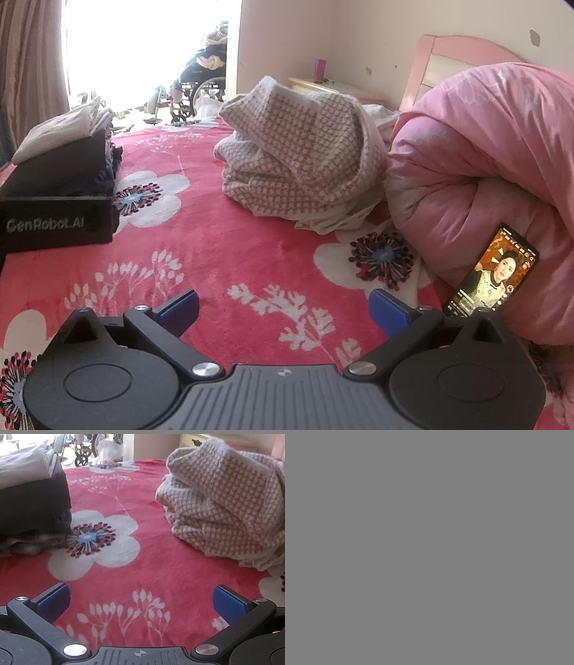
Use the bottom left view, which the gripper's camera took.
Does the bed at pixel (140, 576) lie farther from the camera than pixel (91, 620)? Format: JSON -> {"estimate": true}
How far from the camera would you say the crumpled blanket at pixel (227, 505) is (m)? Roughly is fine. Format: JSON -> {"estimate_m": 0.40}
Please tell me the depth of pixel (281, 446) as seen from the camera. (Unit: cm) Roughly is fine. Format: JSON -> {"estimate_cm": 113}
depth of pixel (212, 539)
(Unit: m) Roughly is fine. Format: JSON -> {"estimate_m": 0.43}
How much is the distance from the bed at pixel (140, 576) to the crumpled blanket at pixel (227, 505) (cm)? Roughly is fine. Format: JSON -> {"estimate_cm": 21}
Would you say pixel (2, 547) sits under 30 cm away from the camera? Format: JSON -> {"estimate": false}
